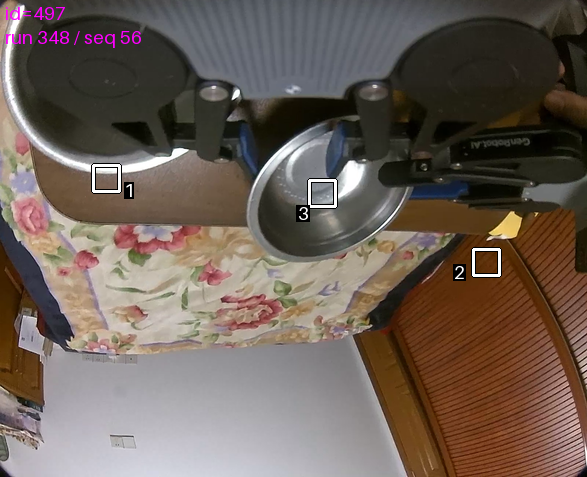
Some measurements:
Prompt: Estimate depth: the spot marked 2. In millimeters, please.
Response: 846

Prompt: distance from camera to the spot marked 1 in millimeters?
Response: 160

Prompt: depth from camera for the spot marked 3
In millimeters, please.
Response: 205

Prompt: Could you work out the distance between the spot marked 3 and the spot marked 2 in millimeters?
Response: 977

